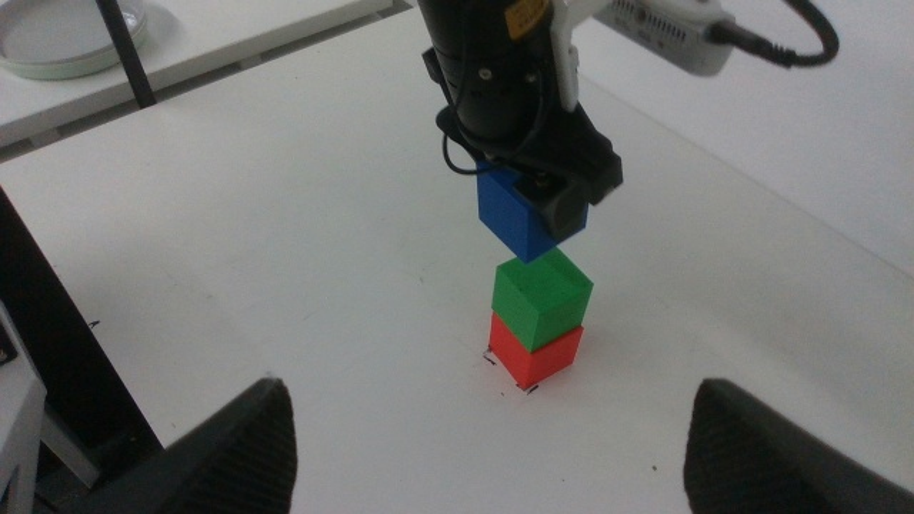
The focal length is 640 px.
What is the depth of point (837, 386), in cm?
53.4
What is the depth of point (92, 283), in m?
0.56
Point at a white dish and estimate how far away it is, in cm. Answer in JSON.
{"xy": [54, 40], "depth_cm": 77.7}
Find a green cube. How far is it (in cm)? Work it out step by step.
Pixel: (540, 297)
Edges: (512, 260), (570, 329)
Size in pixels = √((570 - 512)² + (329 - 260)²) = 90 px
Physical size ≈ 6.7 cm
Depth = focal length · physical size / size in pixels = 640 · 6.7 / 90 = 47.6 cm
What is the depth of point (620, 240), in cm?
63.0
